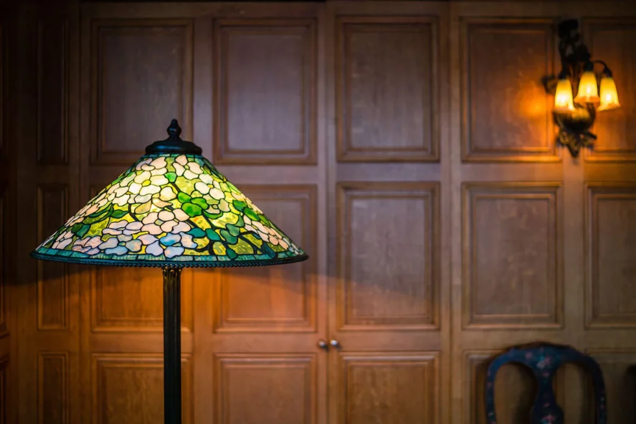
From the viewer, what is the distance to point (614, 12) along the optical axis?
1.99 meters

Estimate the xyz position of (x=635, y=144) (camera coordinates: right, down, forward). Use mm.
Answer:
(1355, -286, 1982)

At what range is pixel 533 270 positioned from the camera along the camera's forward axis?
199 cm

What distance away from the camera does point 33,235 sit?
1.95 metres

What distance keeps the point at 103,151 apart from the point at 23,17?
652mm

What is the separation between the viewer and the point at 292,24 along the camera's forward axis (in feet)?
6.51

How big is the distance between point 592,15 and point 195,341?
2.18 meters

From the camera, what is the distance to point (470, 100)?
199 centimetres

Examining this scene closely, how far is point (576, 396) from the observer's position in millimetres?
1968

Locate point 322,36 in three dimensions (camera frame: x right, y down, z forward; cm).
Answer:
(2, -74, 197)

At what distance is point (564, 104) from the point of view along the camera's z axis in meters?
1.86

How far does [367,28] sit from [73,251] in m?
1.55

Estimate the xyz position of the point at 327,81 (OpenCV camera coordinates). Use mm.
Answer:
(41, -553, 1973)

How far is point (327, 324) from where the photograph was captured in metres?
1.96

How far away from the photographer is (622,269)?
199 centimetres

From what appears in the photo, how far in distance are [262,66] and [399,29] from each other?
0.61 meters

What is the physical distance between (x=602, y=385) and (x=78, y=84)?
250 centimetres

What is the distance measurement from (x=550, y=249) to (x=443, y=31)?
1.04 meters
